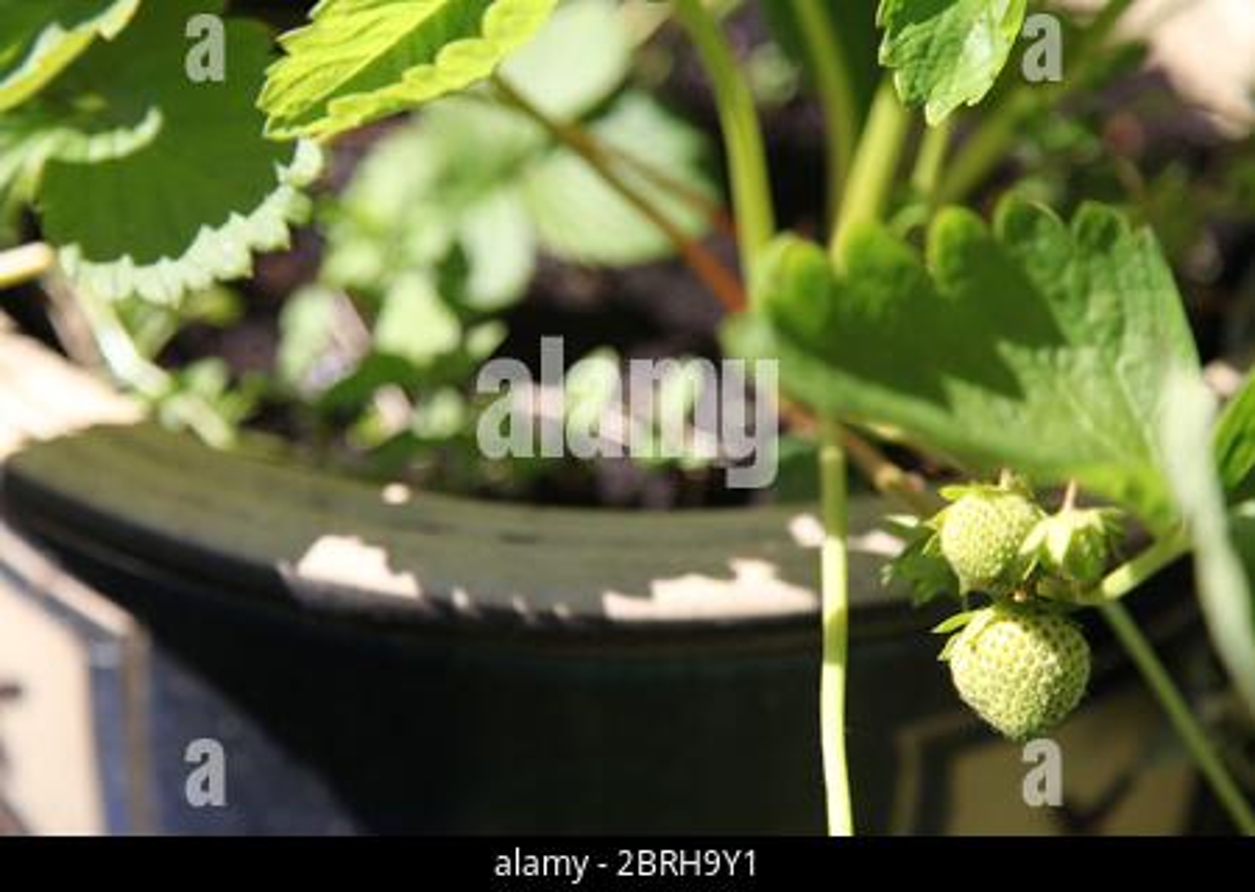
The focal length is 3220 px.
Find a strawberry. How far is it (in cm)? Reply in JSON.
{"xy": [1019, 667], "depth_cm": 44.3}
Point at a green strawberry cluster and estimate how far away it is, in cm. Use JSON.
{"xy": [1019, 592], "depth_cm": 45.4}
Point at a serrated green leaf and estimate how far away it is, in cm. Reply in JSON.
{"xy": [988, 347], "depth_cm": 46.1}
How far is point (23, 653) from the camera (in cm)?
53.7
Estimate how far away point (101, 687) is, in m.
0.533
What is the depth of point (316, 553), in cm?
50.9
